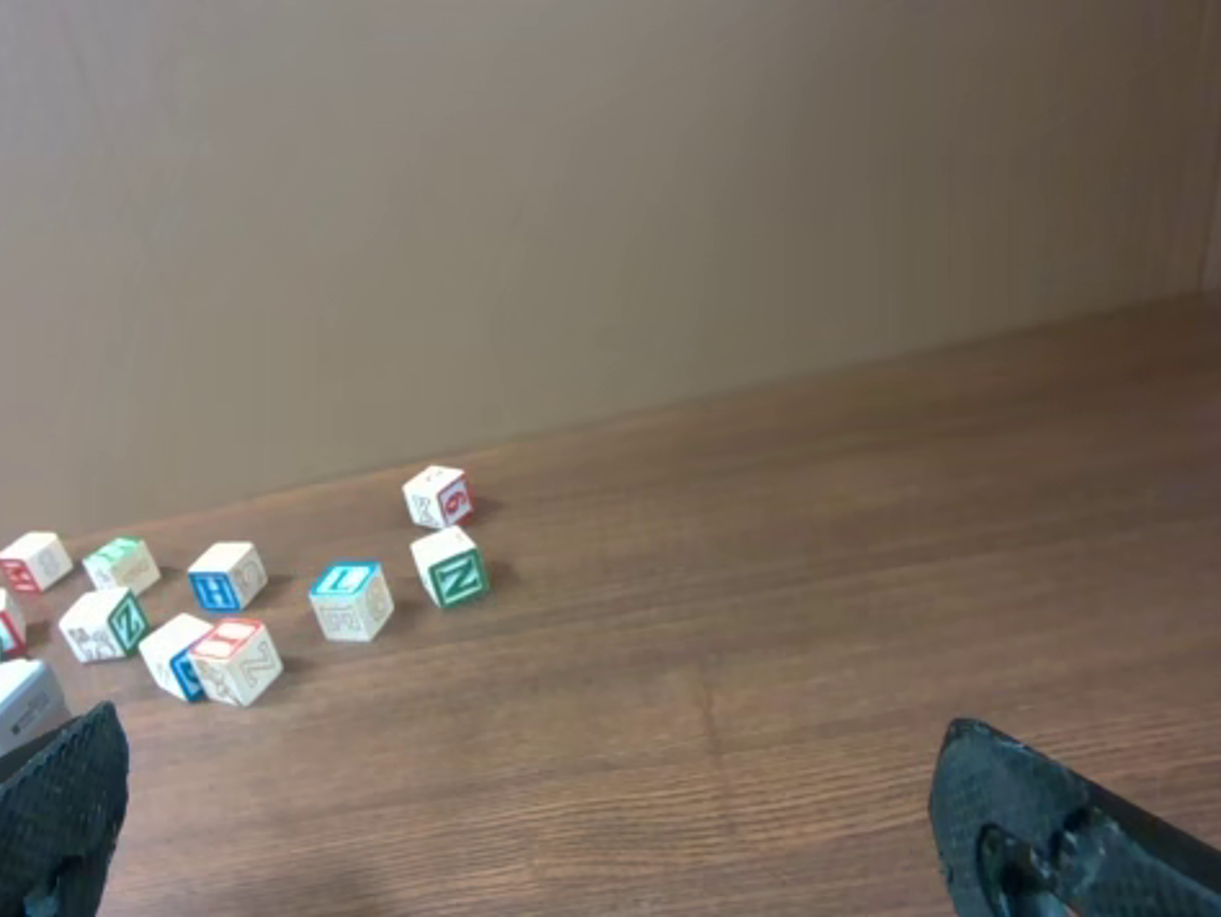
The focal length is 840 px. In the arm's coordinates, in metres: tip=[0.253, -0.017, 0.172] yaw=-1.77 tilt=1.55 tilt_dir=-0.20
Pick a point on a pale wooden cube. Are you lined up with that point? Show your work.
Pale wooden cube: at (238, 660)
Spot straight below the gripper: below the picture
Error right in the picture ≈ -0.183 m
Error up in the picture ≈ 0.256 m
Picture right, in the arm's axes = (cos(yaw), sin(yaw)) = (cos(-1.77), sin(-1.77)) = (-0.198, -0.980)
Picture up, in the arm's axes = (-sin(yaw), cos(yaw)) = (0.980, -0.198)
Move = error right * picture right + error up * picture up = -0.183 * (-0.198, -0.980) + 0.256 * (0.980, -0.198) = (0.287, 0.129) m
Target = tip + move = (0.253, -0.017) + (0.287, 0.129) = (0.540, 0.112) m
Distance to move = sqrt(0.287^2 + 0.129^2) = 0.315 m
Lined up (within 0.02 m)? 0.315 >= 0.02, so no
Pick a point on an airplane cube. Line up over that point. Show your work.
Airplane cube: at (351, 604)
Spot straight below the gripper: below the picture
Error right in the picture ≈ -0.131 m
Error up in the picture ≈ 0.288 m
Picture right, in the arm's axes = (cos(yaw), sin(yaw)) = (cos(-1.77), sin(-1.77)) = (-0.198, -0.980)
Picture up, in the arm's axes = (-sin(yaw), cos(yaw)) = (0.980, -0.198)
Move = error right * picture right + error up * picture up = -0.131 * (-0.198, -0.980) + 0.288 * (0.980, -0.198) = (0.308, 0.071) m
Target = tip + move = (0.253, -0.017) + (0.308, 0.071) = (0.561, 0.054) m
Distance to move = sqrt(0.308^2 + 0.071^2) = 0.316 m
Lined up to begin with (within 0.02 m)? 0.316 >= 0.02, so no
